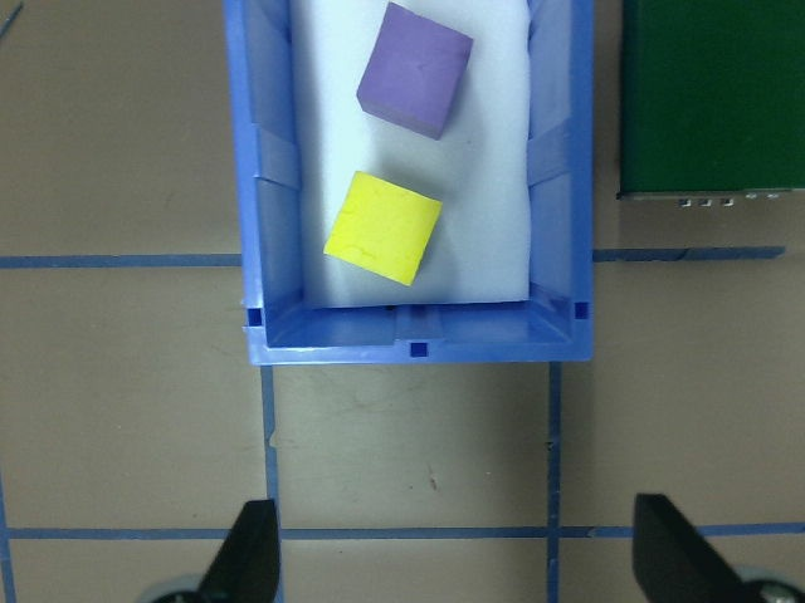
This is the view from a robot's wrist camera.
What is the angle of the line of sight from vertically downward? 8°
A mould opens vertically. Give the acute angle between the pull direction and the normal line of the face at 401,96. 0°
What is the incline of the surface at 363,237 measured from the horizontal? 2°
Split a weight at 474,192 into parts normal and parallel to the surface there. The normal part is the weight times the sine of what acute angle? 89°
